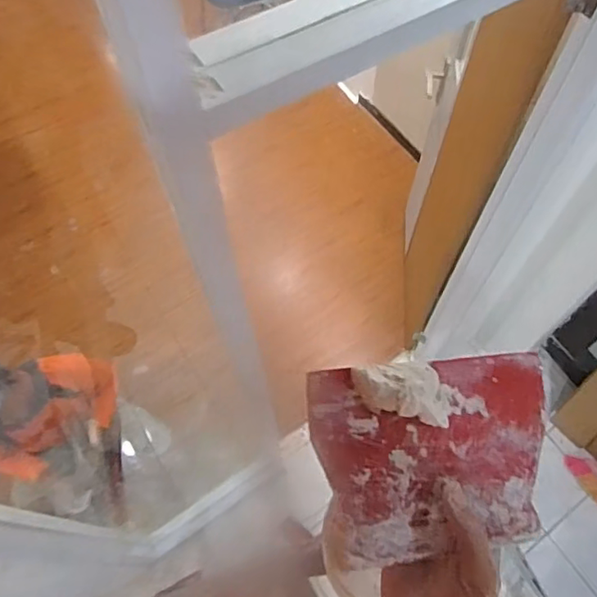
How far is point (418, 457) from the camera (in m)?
0.39
